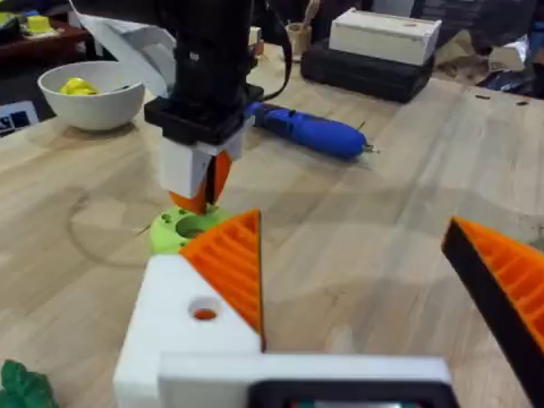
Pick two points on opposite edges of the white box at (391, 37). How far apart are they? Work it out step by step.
Actual size: about 19.5 cm
Edges: (331, 29), (434, 44)
Size in pixels = sqrt((434 - 331)^2 + (44 - 29)^2) = 104 px
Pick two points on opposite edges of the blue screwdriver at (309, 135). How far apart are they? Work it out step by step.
Actual size: about 4.3 cm
Edges: (306, 146), (315, 117)
Size in pixels = sqrt((315 - 306)^2 + (146 - 117)^2) = 30 px
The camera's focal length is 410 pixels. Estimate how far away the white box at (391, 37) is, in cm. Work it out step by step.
Depth = focal length * actual size / size in pixels = 410 * 19.5 / 104 = 76.9 cm
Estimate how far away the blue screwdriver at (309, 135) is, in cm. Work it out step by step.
Depth = focal length * actual size / size in pixels = 410 * 4.3 / 30 = 58.8 cm
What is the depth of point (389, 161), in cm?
58.7
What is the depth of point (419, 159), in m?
0.597
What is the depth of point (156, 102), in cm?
33.4
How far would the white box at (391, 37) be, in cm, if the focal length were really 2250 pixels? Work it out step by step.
Depth = focal length * actual size / size in pixels = 2250 * 19.5 / 104 = 421.9 cm
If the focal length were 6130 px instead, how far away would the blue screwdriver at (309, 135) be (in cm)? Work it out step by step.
Depth = focal length * actual size / size in pixels = 6130 * 4.3 / 30 = 878.6 cm
